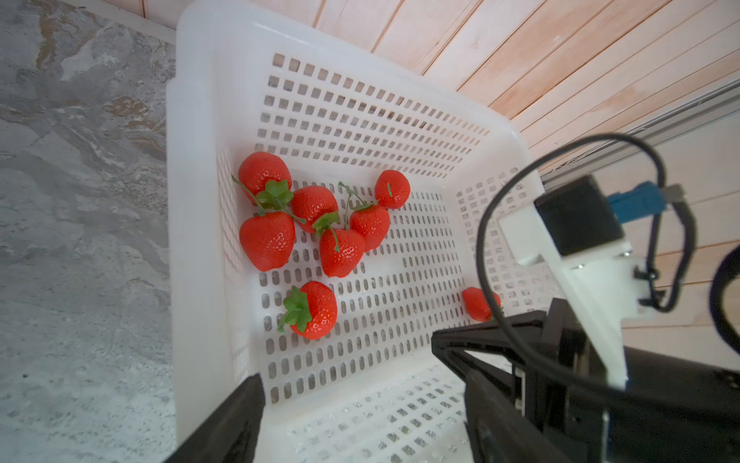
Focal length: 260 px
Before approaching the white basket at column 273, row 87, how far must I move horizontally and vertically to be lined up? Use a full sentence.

Aligning the claw with the white basket in the gripper frame takes 59 millimetres to the left and 93 millimetres up.

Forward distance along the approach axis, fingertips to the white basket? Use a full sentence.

The axial distance from the jaws to the white basket is 133 millimetres.

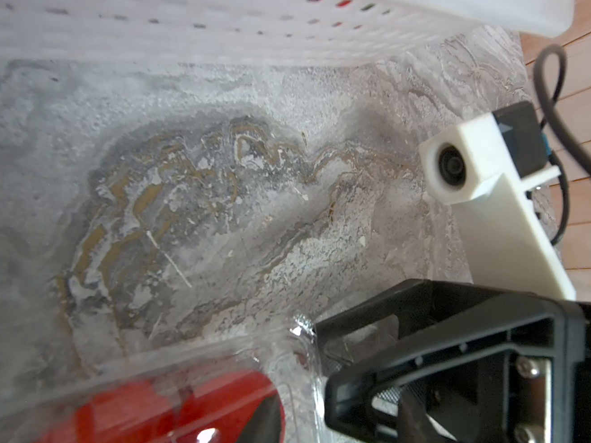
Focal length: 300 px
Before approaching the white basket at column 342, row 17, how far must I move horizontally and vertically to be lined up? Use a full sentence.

Aligning the claw with the white basket in the gripper frame takes 2 millimetres to the right and 103 millimetres up.

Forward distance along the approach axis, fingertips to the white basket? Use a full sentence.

The axial distance from the jaws to the white basket is 56 millimetres.

